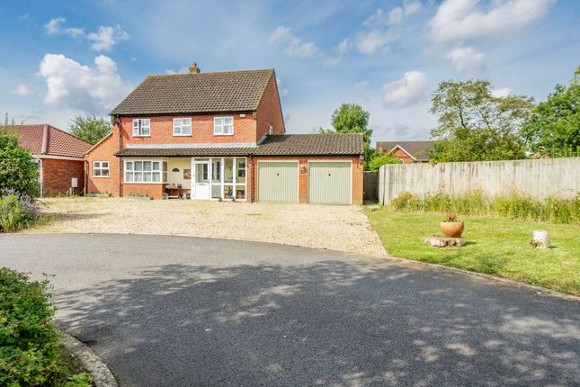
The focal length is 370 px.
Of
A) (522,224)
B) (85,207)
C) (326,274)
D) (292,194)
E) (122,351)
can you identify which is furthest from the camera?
(292,194)

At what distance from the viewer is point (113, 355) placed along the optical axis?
11.9ft

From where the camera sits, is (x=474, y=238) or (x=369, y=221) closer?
(x=474, y=238)

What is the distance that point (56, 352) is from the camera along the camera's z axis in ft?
8.98

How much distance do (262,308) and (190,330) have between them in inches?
40.6

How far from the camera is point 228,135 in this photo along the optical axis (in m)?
24.9

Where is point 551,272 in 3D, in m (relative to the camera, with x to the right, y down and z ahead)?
(4.67, 1.40, 6.56)

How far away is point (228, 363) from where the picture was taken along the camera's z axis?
3467 mm

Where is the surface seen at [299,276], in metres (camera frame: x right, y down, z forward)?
(0.17, 1.45, 6.43)

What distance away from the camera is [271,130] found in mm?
28594

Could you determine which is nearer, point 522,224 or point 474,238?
point 474,238

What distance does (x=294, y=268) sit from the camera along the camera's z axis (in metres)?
7.01

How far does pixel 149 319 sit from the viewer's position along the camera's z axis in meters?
4.52

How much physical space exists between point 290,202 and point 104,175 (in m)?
14.6

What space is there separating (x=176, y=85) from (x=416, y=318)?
27350 mm

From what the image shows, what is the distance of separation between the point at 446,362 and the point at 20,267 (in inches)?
290

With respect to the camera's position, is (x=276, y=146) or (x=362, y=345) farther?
(x=276, y=146)

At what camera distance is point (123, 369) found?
3.39m

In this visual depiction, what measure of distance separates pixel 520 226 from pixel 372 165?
24.8 meters

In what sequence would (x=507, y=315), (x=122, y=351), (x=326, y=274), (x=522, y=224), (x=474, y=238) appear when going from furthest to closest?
1. (x=522, y=224)
2. (x=474, y=238)
3. (x=326, y=274)
4. (x=507, y=315)
5. (x=122, y=351)

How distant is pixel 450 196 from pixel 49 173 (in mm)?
27401

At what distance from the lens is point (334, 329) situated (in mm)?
4211

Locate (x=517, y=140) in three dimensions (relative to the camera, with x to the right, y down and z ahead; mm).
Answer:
(15370, -3554, 24844)
